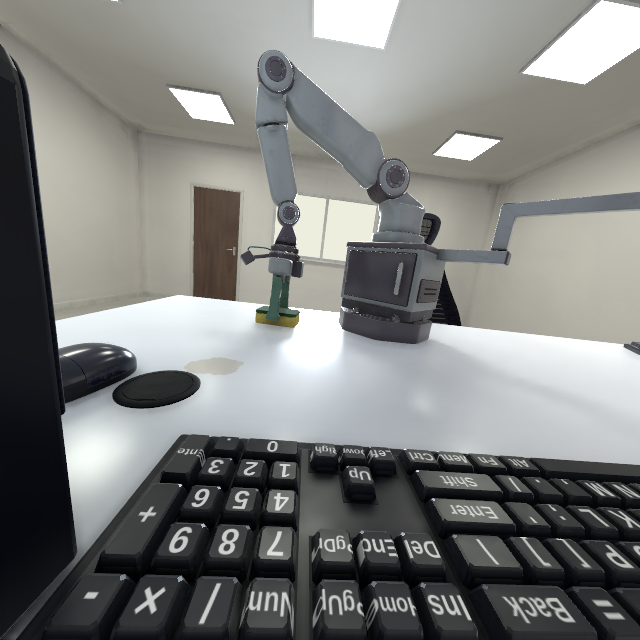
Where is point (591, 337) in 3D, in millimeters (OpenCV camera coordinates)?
(2999, 193, 2659)

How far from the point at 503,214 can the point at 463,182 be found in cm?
488.0

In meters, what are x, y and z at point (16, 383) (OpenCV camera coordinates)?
(-0.099, 0.021, 0.078)

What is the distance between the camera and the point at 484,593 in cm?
9.1

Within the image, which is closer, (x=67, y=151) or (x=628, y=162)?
(x=628, y=162)

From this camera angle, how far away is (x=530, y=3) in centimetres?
154.6

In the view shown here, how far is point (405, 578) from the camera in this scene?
9.9 centimetres

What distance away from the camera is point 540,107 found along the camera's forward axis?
7.854 ft

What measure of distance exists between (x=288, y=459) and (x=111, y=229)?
488.3 cm

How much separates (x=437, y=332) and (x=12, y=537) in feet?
2.498

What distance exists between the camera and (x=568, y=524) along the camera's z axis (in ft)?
0.408

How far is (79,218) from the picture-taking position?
10.214 ft

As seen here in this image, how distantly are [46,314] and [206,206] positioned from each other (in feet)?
16.125

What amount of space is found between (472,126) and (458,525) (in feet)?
12.979

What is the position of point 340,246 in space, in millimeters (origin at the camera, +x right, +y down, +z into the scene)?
(373, -1339, 4385)

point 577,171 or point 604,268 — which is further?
point 577,171

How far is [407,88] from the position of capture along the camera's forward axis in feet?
7.736

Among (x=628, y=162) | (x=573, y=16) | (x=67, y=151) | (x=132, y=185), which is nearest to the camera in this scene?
(x=573, y=16)

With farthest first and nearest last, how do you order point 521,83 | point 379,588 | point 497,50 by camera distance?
1. point 521,83
2. point 497,50
3. point 379,588

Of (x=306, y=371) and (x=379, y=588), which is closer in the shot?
(x=379, y=588)

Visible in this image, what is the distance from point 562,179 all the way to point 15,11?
5.934 meters

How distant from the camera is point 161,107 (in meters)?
3.173

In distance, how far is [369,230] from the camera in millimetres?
4342
